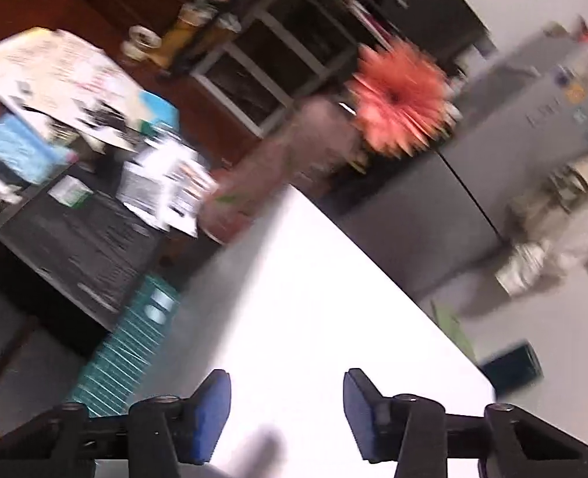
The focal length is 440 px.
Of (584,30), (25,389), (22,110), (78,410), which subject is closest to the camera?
(78,410)

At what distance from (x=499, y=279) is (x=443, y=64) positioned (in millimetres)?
1037

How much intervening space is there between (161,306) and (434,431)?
11.41 inches

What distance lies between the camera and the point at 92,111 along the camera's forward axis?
1.131 feet

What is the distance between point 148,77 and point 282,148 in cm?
145.2

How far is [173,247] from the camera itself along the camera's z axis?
39.7cm

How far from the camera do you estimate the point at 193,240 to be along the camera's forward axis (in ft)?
1.386

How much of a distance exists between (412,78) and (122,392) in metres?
0.334

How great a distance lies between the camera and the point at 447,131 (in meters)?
1.601

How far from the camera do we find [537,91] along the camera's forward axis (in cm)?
138.0

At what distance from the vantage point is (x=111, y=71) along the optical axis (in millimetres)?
385

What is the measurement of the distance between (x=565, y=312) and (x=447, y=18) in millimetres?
1355

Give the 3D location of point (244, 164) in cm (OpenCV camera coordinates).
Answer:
(-4.8, -7.4, 42.2)

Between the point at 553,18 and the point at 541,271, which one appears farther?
the point at 553,18

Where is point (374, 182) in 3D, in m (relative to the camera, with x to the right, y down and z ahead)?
(0.335, -0.240, 1.797)

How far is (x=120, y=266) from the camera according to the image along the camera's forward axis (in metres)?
0.274

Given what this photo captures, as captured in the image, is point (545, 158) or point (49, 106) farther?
point (545, 158)

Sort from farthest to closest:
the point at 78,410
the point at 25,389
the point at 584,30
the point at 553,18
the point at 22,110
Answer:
the point at 553,18 > the point at 584,30 > the point at 22,110 > the point at 25,389 > the point at 78,410

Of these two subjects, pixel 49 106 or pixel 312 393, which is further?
pixel 49 106

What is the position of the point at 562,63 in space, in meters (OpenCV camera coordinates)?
(1.000, -0.684, 1.311)

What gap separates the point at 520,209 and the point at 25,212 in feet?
5.621

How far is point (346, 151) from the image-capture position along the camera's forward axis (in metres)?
0.394

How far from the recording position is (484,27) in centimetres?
172.8
